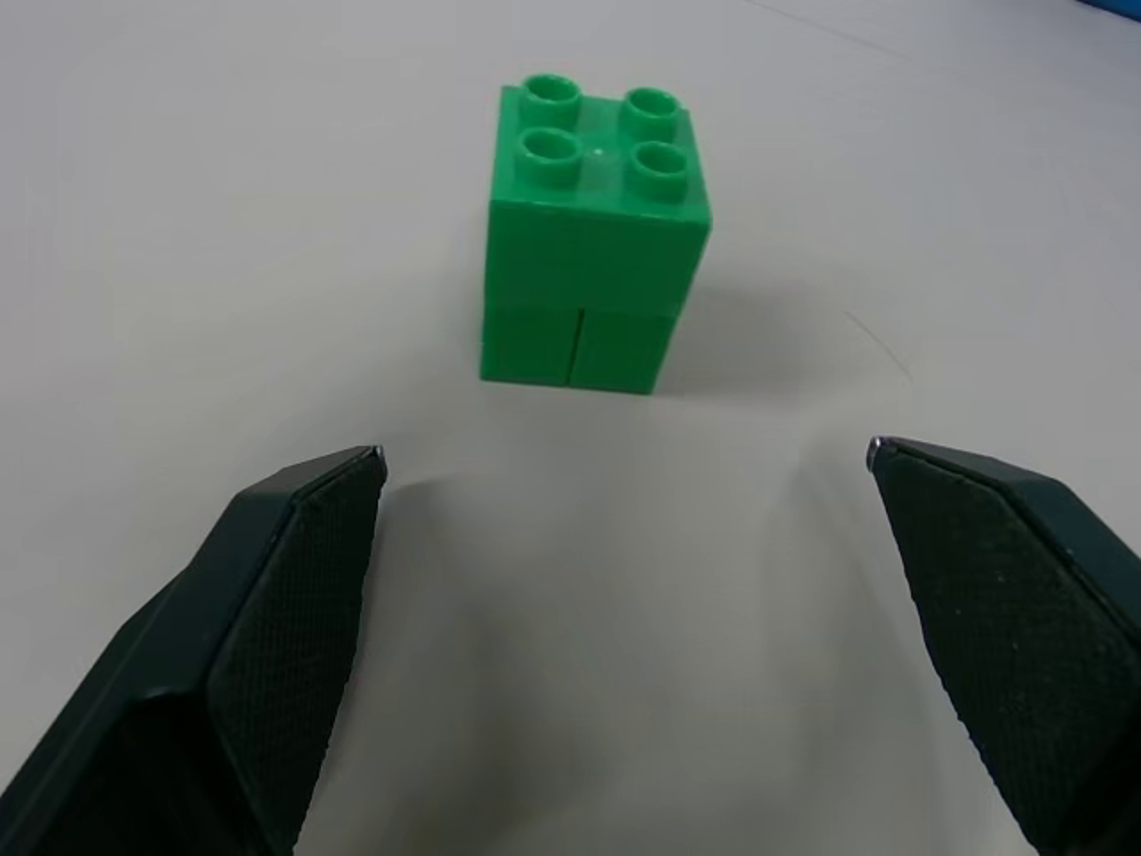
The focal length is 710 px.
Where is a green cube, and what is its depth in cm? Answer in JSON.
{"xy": [594, 250], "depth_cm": 10.2}
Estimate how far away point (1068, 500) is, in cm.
7.0
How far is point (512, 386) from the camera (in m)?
0.12
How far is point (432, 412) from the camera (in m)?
0.12
